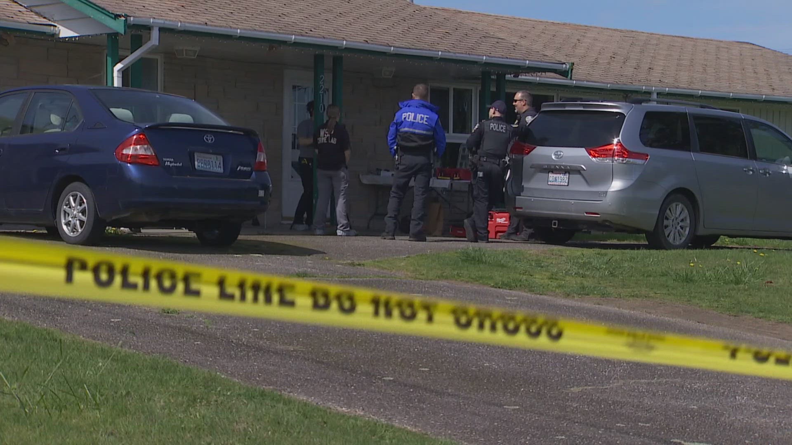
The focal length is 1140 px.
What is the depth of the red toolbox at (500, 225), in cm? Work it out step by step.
Opposite edges: (498, 211), (498, 239)
Real size ≈ 35.4 cm
Size in pixels = 239 − 211 = 28 px
Depth = focal length × real size ÷ size in pixels = 1140 × 35.4 ÷ 28 = 1441.3 cm
